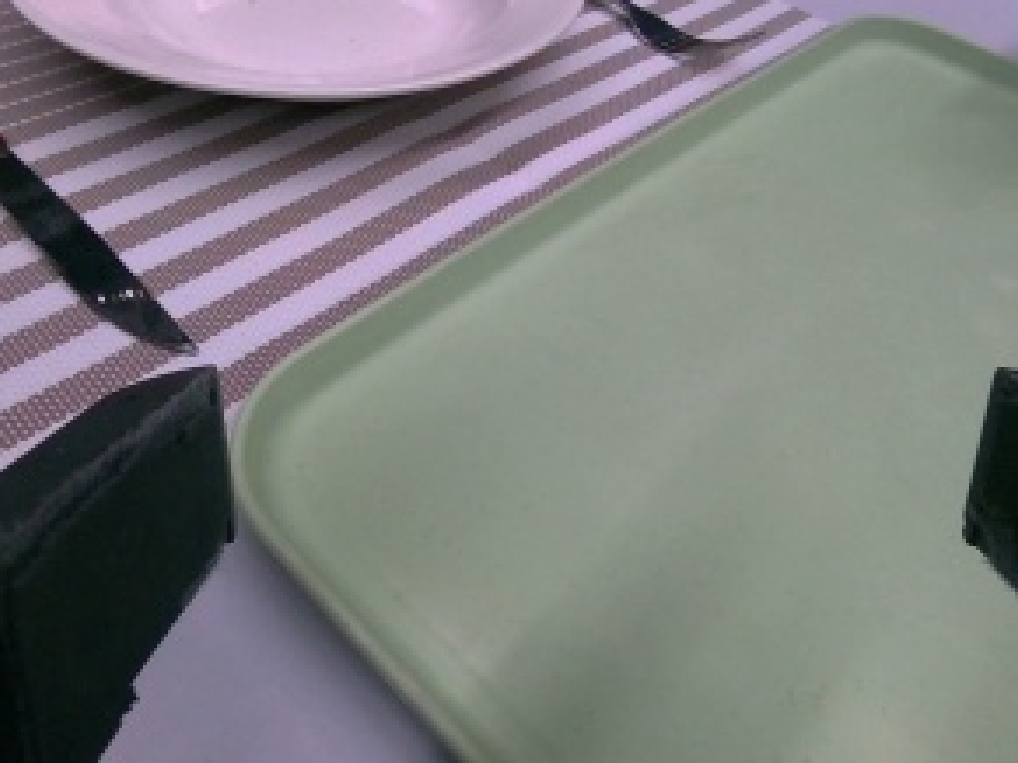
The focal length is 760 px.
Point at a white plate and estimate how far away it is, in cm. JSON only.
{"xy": [316, 12], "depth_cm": 30.9}
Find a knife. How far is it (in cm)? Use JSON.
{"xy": [96, 274], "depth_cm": 20.9}
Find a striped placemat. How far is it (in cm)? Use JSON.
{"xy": [278, 208], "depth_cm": 23.9}
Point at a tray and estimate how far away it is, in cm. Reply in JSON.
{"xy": [606, 467], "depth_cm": 18.6}
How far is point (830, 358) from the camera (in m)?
0.219
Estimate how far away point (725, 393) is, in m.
0.206
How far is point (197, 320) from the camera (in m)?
0.205
